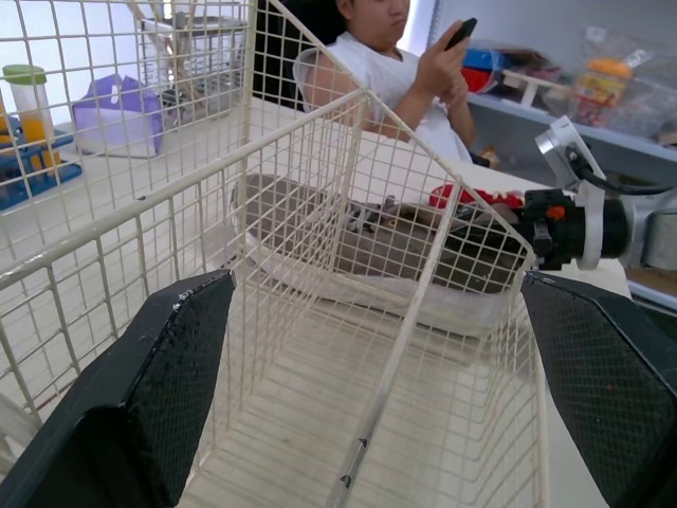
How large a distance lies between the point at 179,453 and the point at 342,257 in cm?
30.1

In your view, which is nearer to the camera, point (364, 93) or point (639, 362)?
point (639, 362)

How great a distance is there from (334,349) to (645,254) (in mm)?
244

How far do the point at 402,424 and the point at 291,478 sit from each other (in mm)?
81

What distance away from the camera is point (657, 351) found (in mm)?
61

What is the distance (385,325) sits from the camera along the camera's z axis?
35.0 centimetres

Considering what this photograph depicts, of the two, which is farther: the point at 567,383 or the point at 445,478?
the point at 445,478

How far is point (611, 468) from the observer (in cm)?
6.7

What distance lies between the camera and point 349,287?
0.363 metres

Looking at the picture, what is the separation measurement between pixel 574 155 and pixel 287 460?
0.291 m

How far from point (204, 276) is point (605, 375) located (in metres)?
0.078

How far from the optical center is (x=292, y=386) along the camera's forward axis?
0.285 meters

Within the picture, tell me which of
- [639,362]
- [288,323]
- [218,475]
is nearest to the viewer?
[639,362]

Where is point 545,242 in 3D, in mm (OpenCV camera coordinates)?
(154, -8, 311)

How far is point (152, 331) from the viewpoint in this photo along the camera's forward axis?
0.215 ft

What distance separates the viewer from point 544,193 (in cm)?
32.9

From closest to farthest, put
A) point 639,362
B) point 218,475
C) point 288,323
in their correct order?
point 639,362 → point 218,475 → point 288,323

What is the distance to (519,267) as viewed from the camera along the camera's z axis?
30.0 centimetres

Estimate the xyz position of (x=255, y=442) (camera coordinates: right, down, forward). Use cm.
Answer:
(-5.1, 11.3, 24.7)

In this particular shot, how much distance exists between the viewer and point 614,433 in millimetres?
66

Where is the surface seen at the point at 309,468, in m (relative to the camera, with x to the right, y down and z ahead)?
(-0.018, 0.125, 0.241)

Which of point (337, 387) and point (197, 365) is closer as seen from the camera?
point (197, 365)

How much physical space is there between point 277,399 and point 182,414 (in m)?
0.216
